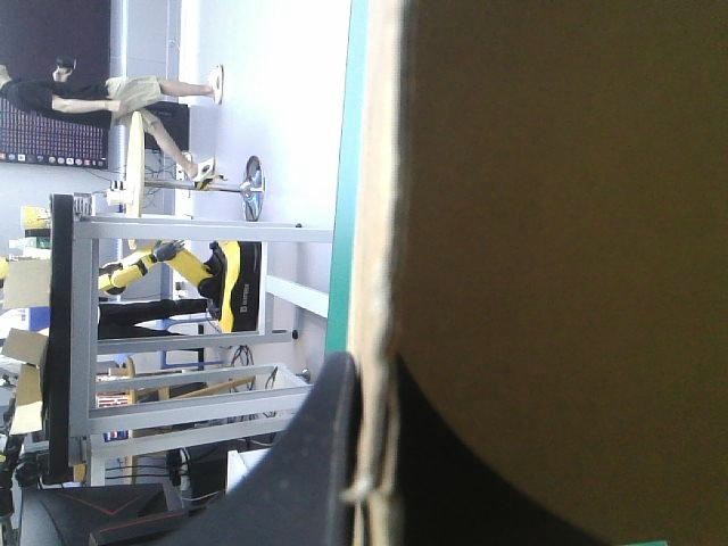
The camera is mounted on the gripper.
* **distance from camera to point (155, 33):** 5.51 m
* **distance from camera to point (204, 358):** 3.95 m
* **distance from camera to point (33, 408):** 1.55 m
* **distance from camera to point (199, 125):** 5.32 m
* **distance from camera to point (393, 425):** 0.09 m
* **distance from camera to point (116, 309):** 3.60 m
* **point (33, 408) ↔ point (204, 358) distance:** 2.43 m
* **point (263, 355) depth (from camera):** 3.74 m
